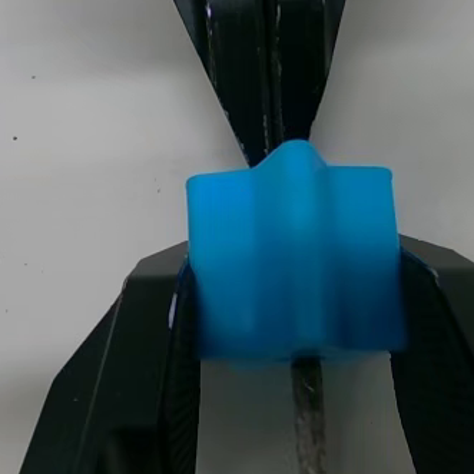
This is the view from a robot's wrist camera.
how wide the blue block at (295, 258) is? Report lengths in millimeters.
31 millimeters
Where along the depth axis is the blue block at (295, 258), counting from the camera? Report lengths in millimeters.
75 millimeters
